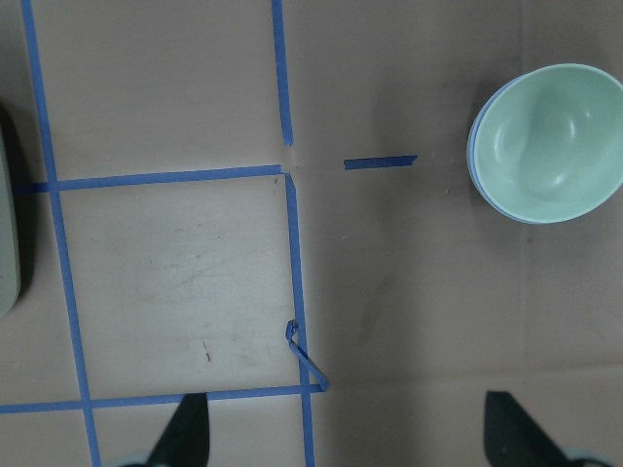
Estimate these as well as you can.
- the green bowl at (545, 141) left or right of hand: right
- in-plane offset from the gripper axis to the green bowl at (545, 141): 21 centimeters right; 12 centimeters up
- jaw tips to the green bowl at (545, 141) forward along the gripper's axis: 29 centimeters
